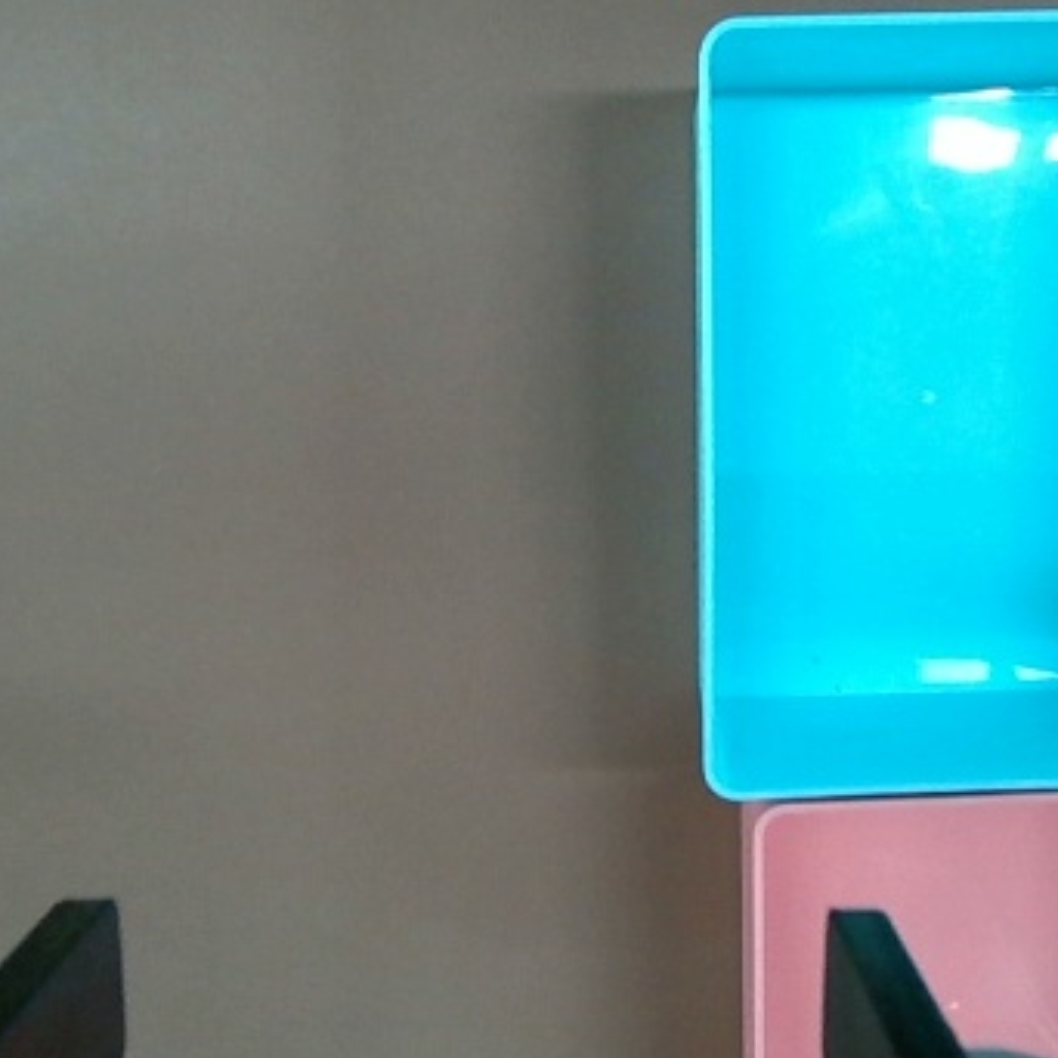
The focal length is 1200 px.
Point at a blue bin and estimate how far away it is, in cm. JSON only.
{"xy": [1000, 239], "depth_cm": 56.9}
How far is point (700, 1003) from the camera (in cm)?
63.3
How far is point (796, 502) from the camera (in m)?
0.59
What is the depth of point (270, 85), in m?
0.55
